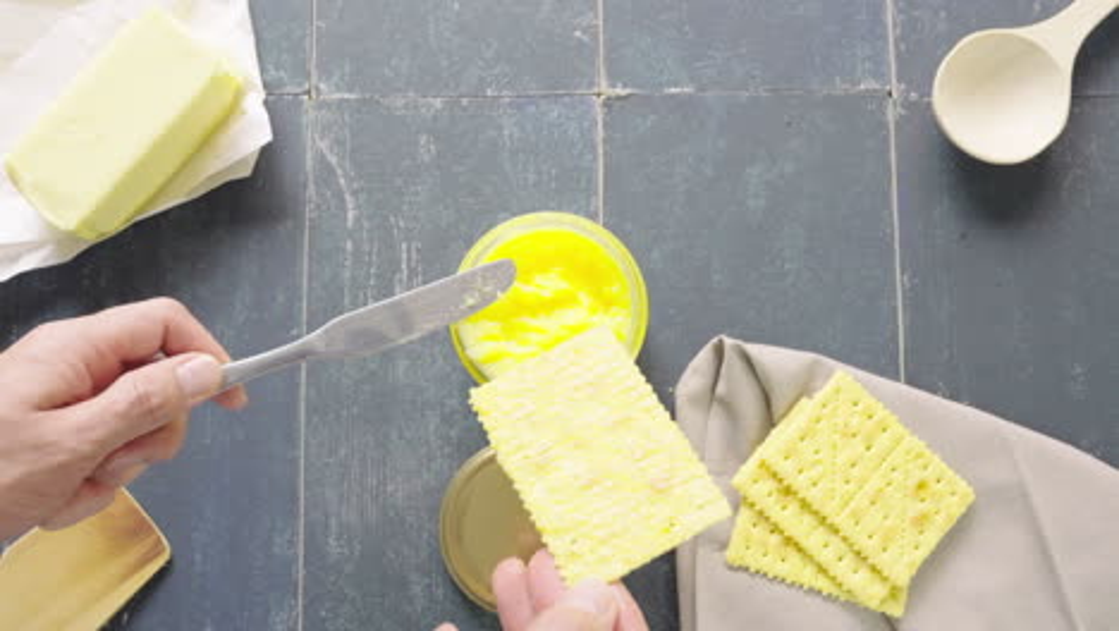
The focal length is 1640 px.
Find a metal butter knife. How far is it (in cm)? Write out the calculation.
Pixel: (386, 321)
Edge pixels: (223, 381), (515, 276)
Size in pixels = √((515 − 223)² + (381 − 276)²) = 310 px
Real size ≈ 12.0 cm
Distance = focal length × real size / size in pixels = 1640 × 12.0 / 310 = 63.5 cm
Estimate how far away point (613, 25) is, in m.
0.722
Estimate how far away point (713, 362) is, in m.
0.683
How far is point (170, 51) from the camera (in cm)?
67.7
